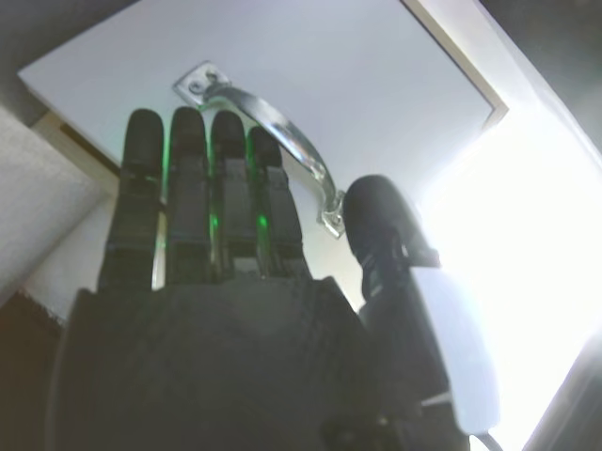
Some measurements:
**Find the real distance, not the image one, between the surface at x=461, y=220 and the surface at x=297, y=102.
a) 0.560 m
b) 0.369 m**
b

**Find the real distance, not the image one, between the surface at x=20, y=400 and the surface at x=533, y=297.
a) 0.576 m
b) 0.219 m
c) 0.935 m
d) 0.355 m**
c

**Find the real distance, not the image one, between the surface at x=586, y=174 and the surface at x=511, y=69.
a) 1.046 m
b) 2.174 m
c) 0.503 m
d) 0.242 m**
d

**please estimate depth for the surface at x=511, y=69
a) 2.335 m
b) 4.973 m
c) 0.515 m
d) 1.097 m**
c

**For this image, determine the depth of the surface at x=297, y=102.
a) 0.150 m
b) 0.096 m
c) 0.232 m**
c

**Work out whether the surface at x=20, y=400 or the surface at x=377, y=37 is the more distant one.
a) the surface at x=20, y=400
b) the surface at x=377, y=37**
a

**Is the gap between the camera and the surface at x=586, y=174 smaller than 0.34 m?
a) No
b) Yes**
a

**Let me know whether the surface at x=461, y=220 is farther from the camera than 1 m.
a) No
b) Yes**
a

